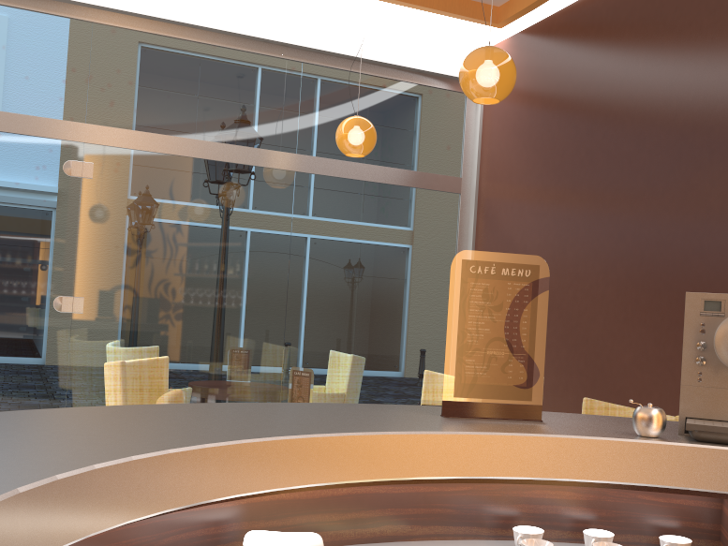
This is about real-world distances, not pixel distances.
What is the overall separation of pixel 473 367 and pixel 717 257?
310 cm

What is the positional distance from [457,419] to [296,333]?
4.85m

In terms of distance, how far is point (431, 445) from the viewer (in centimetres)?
173

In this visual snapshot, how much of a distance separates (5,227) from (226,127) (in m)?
1.81

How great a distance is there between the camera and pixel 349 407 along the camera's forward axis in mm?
2095

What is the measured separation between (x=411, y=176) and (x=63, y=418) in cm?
582

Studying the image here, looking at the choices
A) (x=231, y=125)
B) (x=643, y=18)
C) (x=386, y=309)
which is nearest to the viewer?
(x=643, y=18)

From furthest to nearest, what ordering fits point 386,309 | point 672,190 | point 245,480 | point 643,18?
point 386,309
point 643,18
point 672,190
point 245,480

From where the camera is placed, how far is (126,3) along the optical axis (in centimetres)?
625

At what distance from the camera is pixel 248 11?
6.61m

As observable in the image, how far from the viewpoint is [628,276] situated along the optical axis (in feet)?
17.7

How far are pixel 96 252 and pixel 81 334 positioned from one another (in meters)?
0.62

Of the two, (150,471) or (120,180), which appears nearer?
(150,471)

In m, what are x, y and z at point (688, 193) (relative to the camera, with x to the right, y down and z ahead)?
(1.92, -0.47, 4.92)

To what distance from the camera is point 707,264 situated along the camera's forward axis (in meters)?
4.69

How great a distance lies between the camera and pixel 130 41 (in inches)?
250

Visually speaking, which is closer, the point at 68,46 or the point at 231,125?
the point at 68,46

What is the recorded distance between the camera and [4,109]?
598 centimetres

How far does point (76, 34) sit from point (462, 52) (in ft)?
10.5

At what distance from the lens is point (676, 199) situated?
5.01 meters

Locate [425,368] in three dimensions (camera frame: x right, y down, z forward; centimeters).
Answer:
(54, 84, 723)

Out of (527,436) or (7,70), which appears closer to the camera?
(527,436)

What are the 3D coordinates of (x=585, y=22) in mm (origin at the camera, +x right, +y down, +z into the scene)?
(1617, -1827, 6135)
